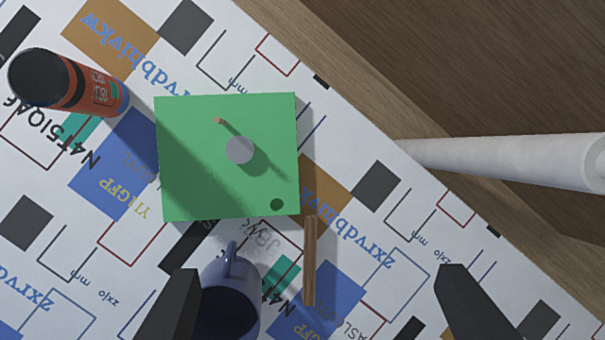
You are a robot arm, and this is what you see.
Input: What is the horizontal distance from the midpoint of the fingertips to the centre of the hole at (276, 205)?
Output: 3 cm
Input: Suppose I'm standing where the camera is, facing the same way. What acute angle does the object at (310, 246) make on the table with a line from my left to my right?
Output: 88 degrees
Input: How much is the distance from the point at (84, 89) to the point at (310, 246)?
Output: 31 cm
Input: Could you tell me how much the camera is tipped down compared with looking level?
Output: 84 degrees
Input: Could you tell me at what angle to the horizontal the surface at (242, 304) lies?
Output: 0 degrees
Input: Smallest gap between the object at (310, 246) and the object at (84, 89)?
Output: 27 cm
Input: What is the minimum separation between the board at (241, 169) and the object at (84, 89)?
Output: 3 cm
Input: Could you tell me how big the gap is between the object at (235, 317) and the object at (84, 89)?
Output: 21 cm
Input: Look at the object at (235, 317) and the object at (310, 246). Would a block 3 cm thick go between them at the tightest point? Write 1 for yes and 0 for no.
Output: 1
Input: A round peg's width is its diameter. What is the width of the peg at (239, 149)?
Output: 4 cm
